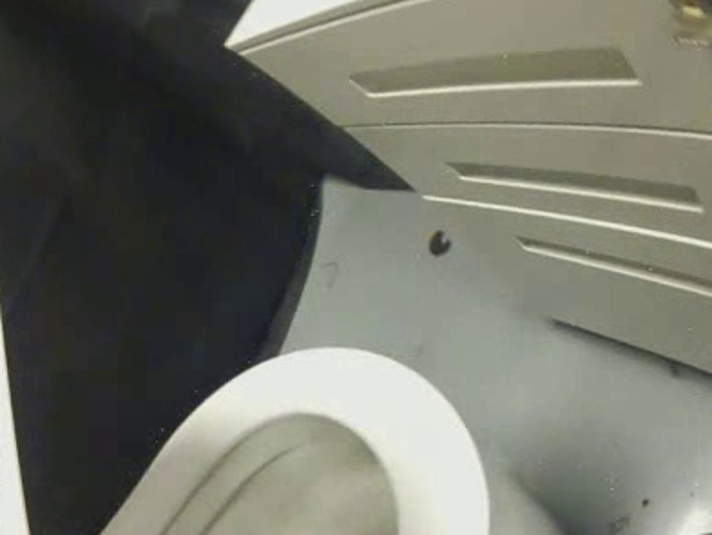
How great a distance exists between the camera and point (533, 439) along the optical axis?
2.697 ft

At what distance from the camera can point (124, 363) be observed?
105.4 cm

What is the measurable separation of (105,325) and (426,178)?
73.3 centimetres

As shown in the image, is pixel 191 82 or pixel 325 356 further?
pixel 191 82

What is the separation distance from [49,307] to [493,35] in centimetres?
92.8

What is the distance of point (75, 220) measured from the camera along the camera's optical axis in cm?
99.5

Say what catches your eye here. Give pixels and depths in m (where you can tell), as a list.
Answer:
- grey cabinet (586, 171)
- grey floor (640, 443)
- seat (441, 443): 0.320 m

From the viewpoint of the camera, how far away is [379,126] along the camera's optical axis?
51.2 centimetres

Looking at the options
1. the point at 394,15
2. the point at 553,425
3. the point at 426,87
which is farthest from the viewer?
the point at 553,425

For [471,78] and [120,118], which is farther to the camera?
[120,118]

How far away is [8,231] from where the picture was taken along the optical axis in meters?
0.903

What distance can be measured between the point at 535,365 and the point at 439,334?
0.671 feet

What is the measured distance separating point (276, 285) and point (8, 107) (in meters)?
0.710

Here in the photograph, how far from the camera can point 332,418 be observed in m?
0.387

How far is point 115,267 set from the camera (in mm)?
1047

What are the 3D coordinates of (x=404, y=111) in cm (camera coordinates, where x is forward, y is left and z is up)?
(46.0, -4.7, 13.7)

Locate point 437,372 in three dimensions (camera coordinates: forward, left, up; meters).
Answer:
(0.994, -0.146, -0.193)

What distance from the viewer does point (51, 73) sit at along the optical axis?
967 mm
